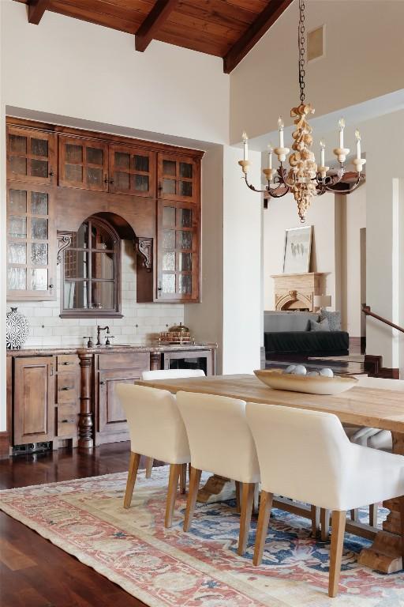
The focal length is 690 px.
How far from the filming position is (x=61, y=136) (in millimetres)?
6023

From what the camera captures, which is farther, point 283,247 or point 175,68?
point 283,247

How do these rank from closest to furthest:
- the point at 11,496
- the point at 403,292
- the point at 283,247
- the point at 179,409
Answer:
1. the point at 179,409
2. the point at 11,496
3. the point at 403,292
4. the point at 283,247

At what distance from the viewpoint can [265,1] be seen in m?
6.23

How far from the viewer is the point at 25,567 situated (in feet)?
10.2

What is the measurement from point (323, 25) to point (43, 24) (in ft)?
7.61

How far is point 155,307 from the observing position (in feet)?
23.2

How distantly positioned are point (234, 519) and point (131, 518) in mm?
568

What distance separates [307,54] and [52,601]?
481 cm

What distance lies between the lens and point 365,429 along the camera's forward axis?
3.96 metres

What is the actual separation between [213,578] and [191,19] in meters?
4.97

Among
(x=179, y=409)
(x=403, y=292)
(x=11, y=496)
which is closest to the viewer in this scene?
(x=179, y=409)

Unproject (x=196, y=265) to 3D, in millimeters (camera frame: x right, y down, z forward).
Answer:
(-60, -387, 6961)

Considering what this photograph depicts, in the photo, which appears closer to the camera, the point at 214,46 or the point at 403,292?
the point at 214,46

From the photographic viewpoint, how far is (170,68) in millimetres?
6426

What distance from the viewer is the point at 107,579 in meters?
2.95

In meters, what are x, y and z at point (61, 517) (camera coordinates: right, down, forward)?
(-0.78, 1.19, 3.83)

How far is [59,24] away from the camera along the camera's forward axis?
18.9ft

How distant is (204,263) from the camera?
6.99m

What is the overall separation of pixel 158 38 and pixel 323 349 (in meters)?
7.27

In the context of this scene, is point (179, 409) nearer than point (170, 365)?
Yes

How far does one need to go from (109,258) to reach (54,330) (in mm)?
926

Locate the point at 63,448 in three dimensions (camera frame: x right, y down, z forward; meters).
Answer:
(-1.19, 1.24, 5.89)
